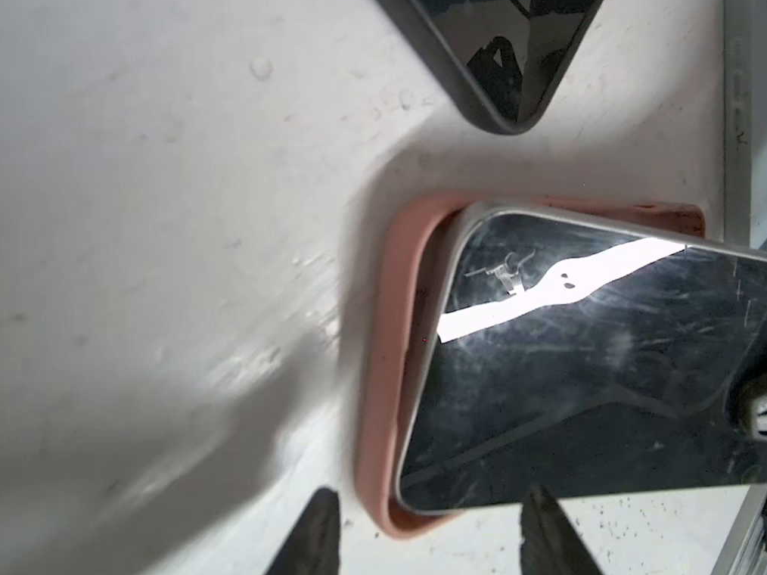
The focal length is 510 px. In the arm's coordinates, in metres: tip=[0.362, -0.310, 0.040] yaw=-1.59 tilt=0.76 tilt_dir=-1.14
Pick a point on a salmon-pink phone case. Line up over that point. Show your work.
Salmon-pink phone case: pixel (430, 209)
Where the gripper would land: (377, 473)
Gap right in the picture: about 0.014 m
Gap up in the picture: about 0.050 m
Picture right, in the arm's axes = (cos(yaw), sin(yaw)) = (cos(-1.59), sin(-1.59)) = (-0.019, -1.000)
Picture up, in the arm's axes = (-sin(yaw), cos(yaw)) = (1.000, -0.019)
Move = gap right * picture right + gap up * picture up = 0.014 * (-0.019, -1.000) + 0.050 * (1.000, -0.019) = (0.050, -0.015) m
Target = tip + move = (0.362, -0.310) + (0.050, -0.015) = (0.412, -0.325) m
Distance to move = sqrt(0.050^2 + (-0.015)^2) = 0.052 m
Lined up already (within 0.02 m)? 0.052 >= 0.02, so no
